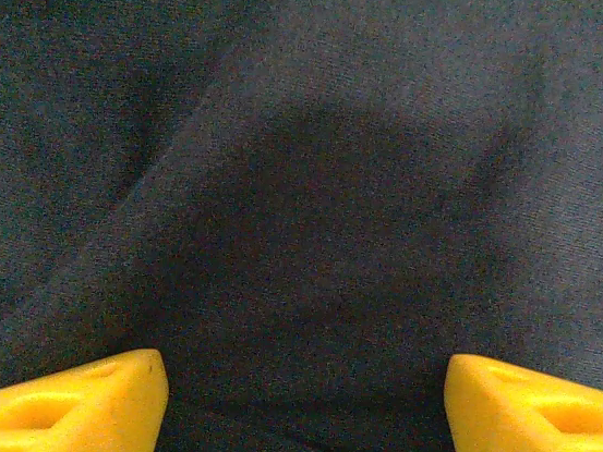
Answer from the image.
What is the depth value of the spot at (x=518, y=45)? Approximately 9.7 cm.
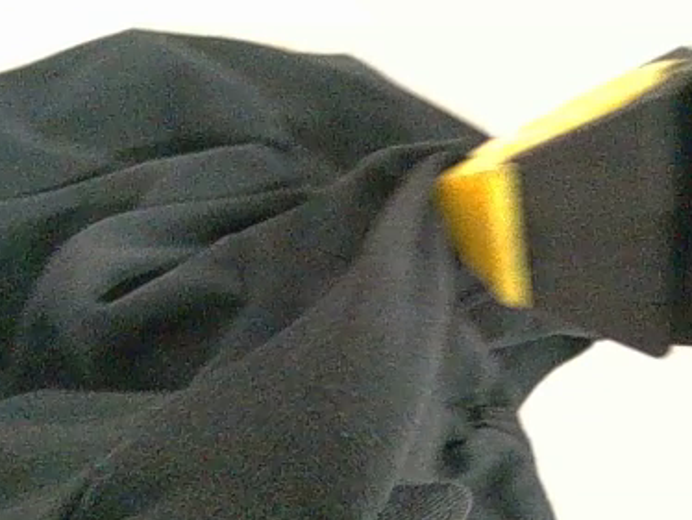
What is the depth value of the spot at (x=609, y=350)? Approximately 35.0 cm.
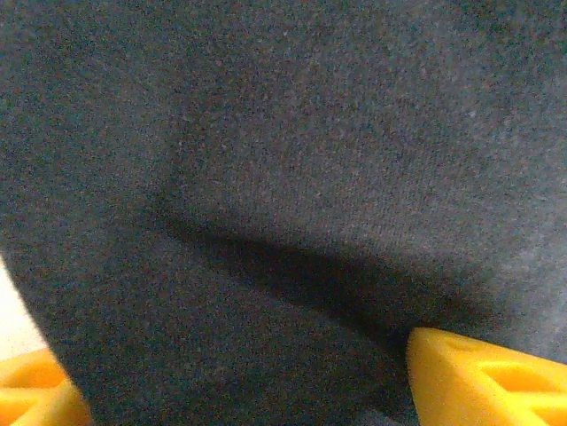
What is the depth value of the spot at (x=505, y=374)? Approximately 7.2 cm.
